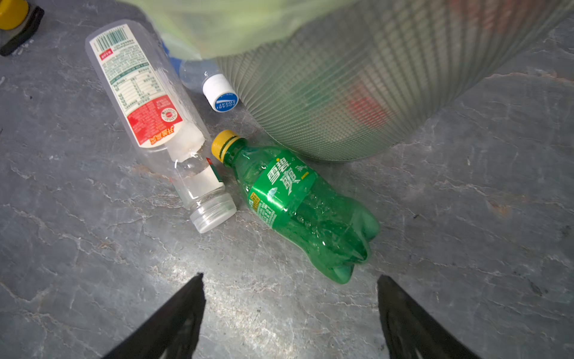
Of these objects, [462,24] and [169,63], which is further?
[169,63]

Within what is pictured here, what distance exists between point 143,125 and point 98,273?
0.170 m

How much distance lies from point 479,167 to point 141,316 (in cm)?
37.0

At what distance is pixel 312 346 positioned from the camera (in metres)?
0.185

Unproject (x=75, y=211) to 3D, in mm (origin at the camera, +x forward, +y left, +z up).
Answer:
(239, 254, -42)

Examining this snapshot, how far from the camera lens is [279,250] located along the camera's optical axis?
205mm

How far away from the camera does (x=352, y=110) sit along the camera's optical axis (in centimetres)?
10.7

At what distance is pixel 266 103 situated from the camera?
0.117m

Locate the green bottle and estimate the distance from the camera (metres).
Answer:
(298, 202), 0.155 metres

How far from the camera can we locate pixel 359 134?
13.6 cm

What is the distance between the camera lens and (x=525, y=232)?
18.5 cm

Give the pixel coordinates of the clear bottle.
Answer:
(140, 93)

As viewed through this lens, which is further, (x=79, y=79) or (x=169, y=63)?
(x=79, y=79)

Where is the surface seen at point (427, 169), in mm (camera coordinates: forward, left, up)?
(205, -141, 5)

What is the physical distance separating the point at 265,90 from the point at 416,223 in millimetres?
187

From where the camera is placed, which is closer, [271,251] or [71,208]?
[271,251]

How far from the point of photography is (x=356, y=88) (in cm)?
8.9

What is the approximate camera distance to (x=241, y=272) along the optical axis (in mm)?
205

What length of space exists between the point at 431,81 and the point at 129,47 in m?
0.243
